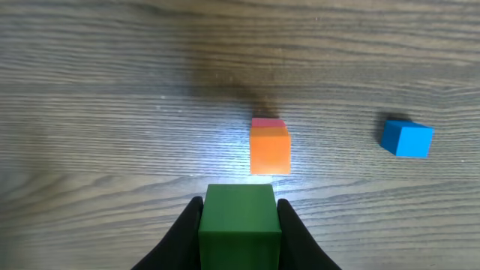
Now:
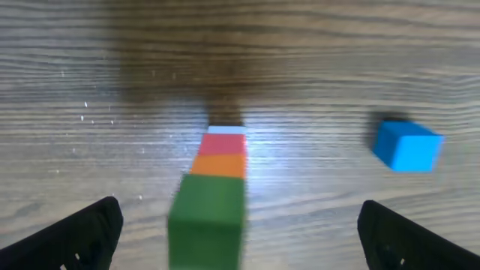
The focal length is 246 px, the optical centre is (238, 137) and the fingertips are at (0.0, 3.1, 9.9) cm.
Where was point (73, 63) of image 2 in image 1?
[160, 67]
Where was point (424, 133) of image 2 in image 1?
[419, 126]
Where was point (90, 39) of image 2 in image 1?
[175, 50]
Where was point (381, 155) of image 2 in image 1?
[387, 147]
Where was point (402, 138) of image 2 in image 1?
[402, 128]
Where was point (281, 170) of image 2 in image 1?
[306, 157]
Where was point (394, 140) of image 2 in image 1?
[397, 132]
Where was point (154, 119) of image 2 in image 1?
[211, 110]
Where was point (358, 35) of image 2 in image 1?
[366, 54]
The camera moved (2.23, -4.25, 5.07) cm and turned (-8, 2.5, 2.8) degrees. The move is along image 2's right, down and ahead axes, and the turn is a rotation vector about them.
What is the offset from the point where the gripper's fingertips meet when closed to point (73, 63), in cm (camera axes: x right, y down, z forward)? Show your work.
Same point in image 1: (160, 67)
Lens distortion: small
With the camera's turn undone = (160, 67) rotated by (8, -2.5, -2.8) degrees = (139, 31)
Parallax in x = 139 - 73 = 66 px
Pixels from centre = 139 - 238 = -99 px
Depth = (focal length * move right - pixels from centre * move ahead) / parallax = (246 * 2.23 - (-99) * 5.07) / 66 = (548.58 - (-501.93)) / 66 = 1050.51 / 66 = 15.9 cm
Right of the camera = (x - centre x) * depth / focal length = (73 - 238) * 15.9 / 246 = -10.7 cm
Down from the camera = (y - centre y) * depth / focal length = (63 - 137) * 15.9 / 246 = -4.8 cm
Offset = (right, down, depth) - fingertips = (-10.7, -4.8, 15.9) - (0.0, 3.1, 9.9) = (-10.7, -7.9, 6.0) cm
Between the fingers? no
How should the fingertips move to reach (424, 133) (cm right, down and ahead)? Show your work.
Same point in image 1: (419, 126)
Lens distortion: small
With the camera's turn undone = (419, 126) rotated by (8, -2.5, -2.8) degrees = (404, 83)
Parallax in y = 83 - 133 = -50 px
Pixels from centre = 83 - 137 = -54 px
Depth = (focal length * move down - pixels from centre * move ahead) / parallax = (246 * (-4.25) - (-54) * 5.07) / (-50) = (-1045.5 - (-273.78)) / (-50) = -771.72 / (-50) = 15.4 cm
Right of the camera = (x - centre x) * depth / focal length = (424 - 238) * 15.4 / 246 = 11.6 cm
Down from the camera = (y - centre y) * depth / focal length = (133 - 137) * 15.4 / 246 = -0.3 cm
Offset = (right, down, depth) - fingertips = (11.6, -0.3, 15.4) - (0.0, 3.1, 9.9) = (11.6, -3.4, 5.5) cm
Between the fingers? no
